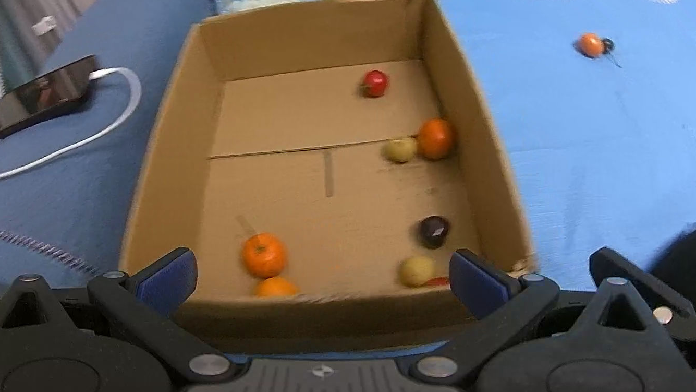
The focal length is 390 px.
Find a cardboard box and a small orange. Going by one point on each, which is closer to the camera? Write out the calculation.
Cardboard box: pixel (268, 138), depth ~ 43.7 cm
Small orange: pixel (262, 253), depth ~ 31.5 cm
Depths: 31.5 < 43.7
Closer: small orange
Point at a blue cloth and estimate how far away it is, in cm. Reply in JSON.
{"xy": [56, 220], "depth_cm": 26.5}
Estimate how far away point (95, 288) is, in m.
0.082
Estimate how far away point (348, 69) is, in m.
0.487
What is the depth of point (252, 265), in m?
0.315
